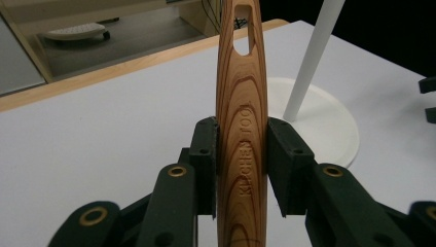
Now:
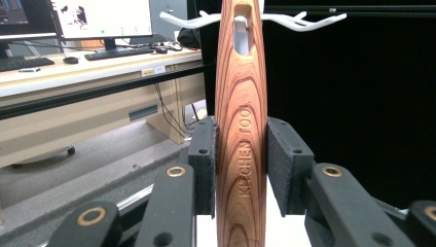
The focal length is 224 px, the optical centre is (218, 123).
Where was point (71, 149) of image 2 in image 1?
[106, 33]
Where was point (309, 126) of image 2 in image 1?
[368, 21]
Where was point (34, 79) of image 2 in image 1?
out of view
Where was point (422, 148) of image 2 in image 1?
out of view
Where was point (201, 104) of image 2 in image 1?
out of view
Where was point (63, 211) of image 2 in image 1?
hidden
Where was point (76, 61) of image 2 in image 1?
out of view
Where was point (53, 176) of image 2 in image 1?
[93, 56]
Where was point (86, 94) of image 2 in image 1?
out of view
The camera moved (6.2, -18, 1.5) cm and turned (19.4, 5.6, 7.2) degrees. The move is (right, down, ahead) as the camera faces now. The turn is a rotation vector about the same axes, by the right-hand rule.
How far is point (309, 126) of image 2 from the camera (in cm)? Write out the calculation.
Match in image 1: (368, 21)
Lens distortion: small
Corrected for the turn = (368, 21) rotated by (-19.4, -5.6, -7.2) degrees = (319, 92)
Disparity in y = 92 − 126 = -34 px
Pixels from centre = 92 − 123 = -31 px
Depth = (focal length × move down − pixels from centre × move ahead) / disparity = (224 × (-18) − (-31) × 1.5) / (-34) = (-4032 − (-46.5)) / (-34) = -3985.5 / (-34) = 117.2 cm
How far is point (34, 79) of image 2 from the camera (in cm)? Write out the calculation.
Match in image 1: out of view, so can't triangulate
Depth ≈ 105.5 cm
